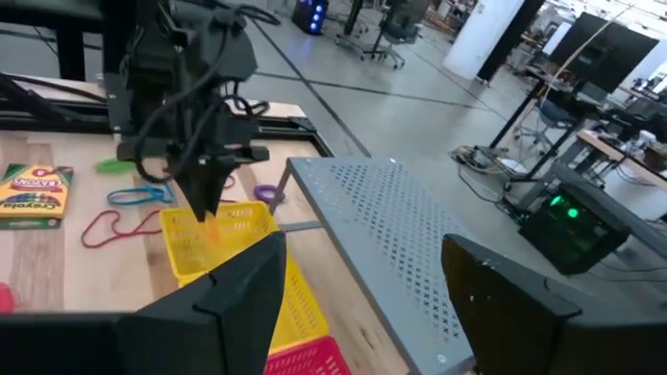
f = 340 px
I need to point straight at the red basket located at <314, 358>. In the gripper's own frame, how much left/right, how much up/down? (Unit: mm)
left: 35, down: 276
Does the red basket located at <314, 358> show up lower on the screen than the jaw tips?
yes
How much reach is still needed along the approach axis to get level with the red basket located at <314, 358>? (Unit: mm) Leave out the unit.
210
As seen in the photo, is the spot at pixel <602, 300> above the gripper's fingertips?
no
